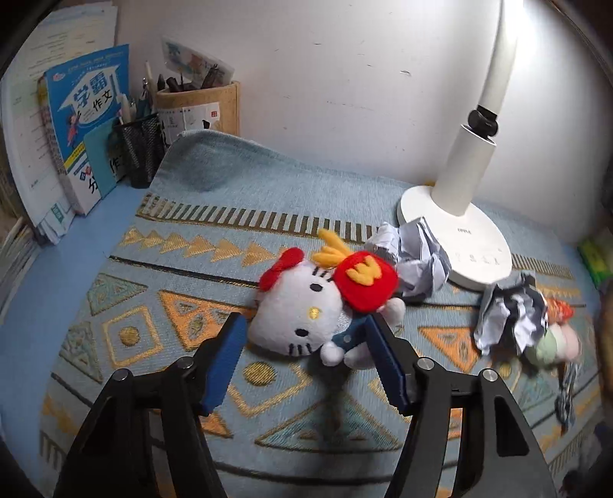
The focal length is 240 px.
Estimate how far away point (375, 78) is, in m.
0.201
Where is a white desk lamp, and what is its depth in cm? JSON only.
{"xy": [475, 246], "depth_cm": 19.8}
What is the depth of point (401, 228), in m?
0.166
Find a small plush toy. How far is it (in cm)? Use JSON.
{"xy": [311, 307], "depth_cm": 11.8}
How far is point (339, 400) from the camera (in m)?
0.119
